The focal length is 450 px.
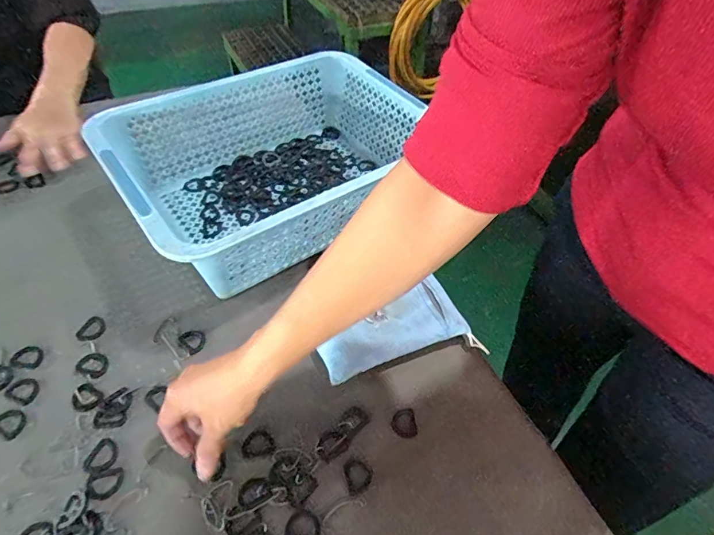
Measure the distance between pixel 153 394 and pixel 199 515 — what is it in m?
0.129

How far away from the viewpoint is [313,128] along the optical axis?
0.761 m

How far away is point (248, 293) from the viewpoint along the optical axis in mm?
549

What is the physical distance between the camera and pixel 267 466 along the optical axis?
0.417 m

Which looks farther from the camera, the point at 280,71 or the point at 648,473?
the point at 280,71

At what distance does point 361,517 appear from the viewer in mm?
396

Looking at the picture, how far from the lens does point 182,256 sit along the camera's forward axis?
1.399ft

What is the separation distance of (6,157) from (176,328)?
415 millimetres

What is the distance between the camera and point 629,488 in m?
0.440

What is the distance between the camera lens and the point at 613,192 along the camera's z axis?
1.267ft

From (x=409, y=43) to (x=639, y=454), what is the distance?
1410 mm

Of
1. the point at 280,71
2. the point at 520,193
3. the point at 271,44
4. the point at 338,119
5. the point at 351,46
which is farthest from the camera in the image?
the point at 271,44

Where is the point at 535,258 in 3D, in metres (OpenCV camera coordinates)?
(0.236, -0.013, 0.569)

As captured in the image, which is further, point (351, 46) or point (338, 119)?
point (351, 46)

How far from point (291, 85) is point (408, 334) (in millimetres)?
450

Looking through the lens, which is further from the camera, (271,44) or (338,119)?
(271,44)

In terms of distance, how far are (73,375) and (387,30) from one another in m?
1.448

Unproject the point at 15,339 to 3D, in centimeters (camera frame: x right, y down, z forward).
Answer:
(-35.8, 7.6, 49.8)

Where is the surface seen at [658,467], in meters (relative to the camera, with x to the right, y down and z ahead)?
(0.306, 0.203, 0.433)

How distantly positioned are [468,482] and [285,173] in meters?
0.493

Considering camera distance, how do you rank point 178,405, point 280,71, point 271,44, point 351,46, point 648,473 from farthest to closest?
point 271,44 → point 351,46 → point 280,71 → point 648,473 → point 178,405

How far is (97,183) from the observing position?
2.105ft

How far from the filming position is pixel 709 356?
0.362m
